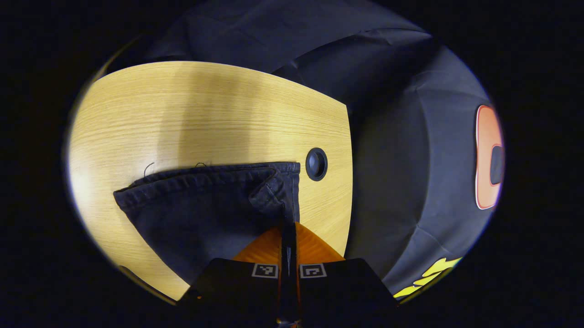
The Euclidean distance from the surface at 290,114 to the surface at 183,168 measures 16.8 centimeters.
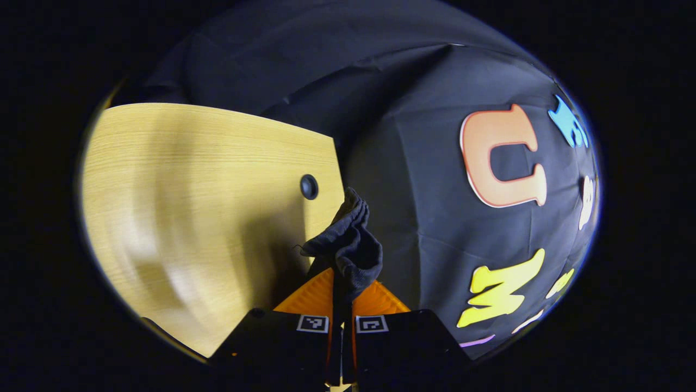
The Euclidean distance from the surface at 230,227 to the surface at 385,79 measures 47.8 centimeters.
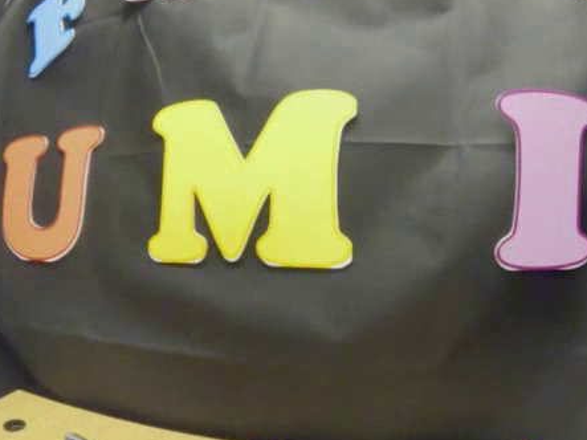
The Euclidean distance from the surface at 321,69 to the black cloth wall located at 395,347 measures 52.1 centimeters.
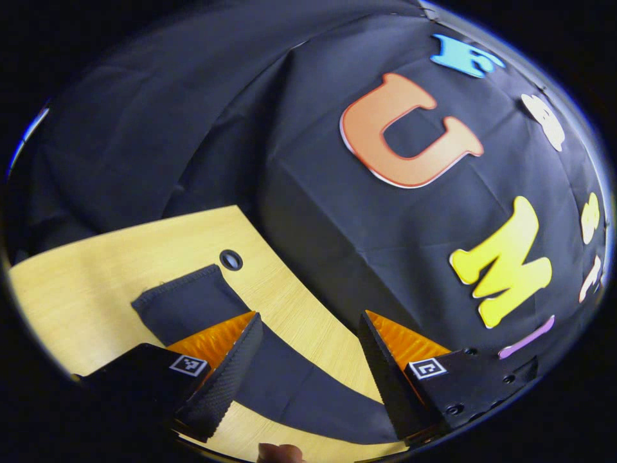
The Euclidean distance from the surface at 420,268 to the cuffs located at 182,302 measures 49.0 centimeters.
